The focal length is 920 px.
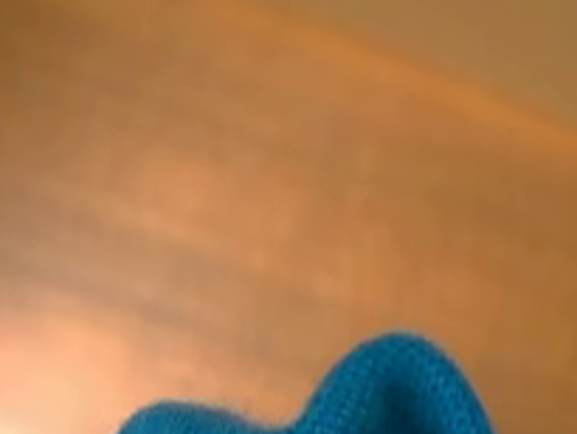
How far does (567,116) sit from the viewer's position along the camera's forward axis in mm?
615

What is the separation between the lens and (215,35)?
65.4 centimetres

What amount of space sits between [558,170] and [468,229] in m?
0.084

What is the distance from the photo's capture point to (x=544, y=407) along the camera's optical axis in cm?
50.5

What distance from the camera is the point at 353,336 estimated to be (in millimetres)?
526

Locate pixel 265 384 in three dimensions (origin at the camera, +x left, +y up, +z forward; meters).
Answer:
(0.011, -0.094, 0.507)

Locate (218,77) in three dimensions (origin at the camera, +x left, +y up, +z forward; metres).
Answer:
(0.046, 0.093, 0.632)

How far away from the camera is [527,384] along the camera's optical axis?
51.2 cm

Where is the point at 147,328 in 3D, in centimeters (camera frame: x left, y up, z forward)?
(7.8, -6.4, 52.3)

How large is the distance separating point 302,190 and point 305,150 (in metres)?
0.032

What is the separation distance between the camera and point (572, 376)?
0.517 m

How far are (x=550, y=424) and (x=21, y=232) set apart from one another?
327 millimetres

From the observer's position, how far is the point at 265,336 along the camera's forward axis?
524 mm

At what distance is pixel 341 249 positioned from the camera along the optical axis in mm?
558

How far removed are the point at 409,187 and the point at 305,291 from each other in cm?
10.3

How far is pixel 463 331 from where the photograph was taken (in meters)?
0.530
